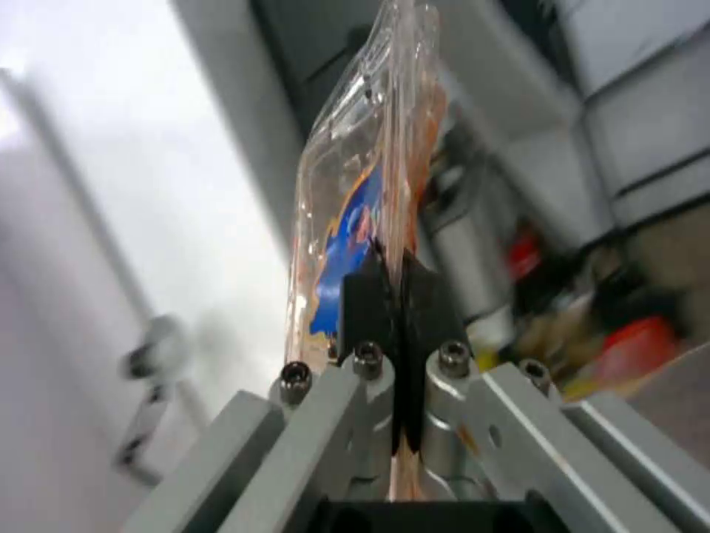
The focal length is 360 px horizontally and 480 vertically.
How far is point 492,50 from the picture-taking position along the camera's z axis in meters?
1.256

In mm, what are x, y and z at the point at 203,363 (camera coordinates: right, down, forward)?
(-458, 218, 1077)

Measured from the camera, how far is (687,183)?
2297 mm

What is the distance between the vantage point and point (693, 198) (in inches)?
91.03

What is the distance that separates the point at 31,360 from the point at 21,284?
183 millimetres

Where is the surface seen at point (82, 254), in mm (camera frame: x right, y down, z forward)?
(-834, -30, 1087)

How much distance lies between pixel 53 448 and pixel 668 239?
3.138 metres

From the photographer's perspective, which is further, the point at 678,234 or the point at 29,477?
the point at 678,234

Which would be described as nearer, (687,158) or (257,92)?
(257,92)

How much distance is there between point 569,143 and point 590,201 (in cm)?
35.1

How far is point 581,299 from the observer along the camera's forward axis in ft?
6.760

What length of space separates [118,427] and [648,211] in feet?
10.293

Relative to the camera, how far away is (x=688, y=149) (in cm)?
224.4

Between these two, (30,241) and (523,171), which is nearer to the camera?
(30,241)

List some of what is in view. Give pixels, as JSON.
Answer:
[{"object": "tray", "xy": [347, 223]}]

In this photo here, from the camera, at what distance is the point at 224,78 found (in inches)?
30.47

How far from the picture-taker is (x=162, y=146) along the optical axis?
84.9cm

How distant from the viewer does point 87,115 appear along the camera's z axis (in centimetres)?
90.6
